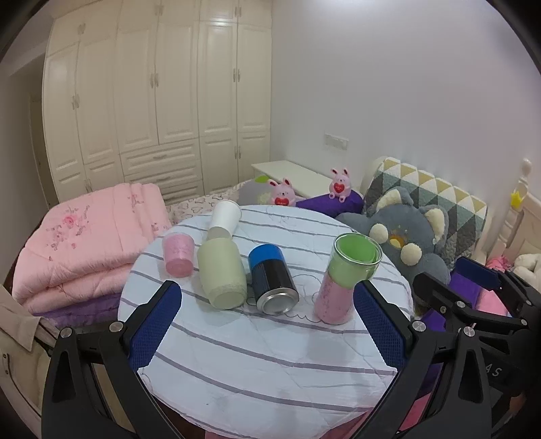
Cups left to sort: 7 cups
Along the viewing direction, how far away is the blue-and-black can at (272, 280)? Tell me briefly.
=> 294 mm.
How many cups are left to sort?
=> There are 7 cups left to sort.
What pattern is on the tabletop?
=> Grey stripes on white
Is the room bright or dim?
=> Bright
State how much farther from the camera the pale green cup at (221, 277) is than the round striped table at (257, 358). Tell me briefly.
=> The pale green cup at (221, 277) sits 61 mm further back.
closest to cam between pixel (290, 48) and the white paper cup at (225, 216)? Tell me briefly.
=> I'd say the white paper cup at (225, 216).
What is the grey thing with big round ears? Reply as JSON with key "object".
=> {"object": "plush toy"}
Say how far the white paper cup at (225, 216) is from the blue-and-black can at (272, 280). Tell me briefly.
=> Somewhere around 215 mm.
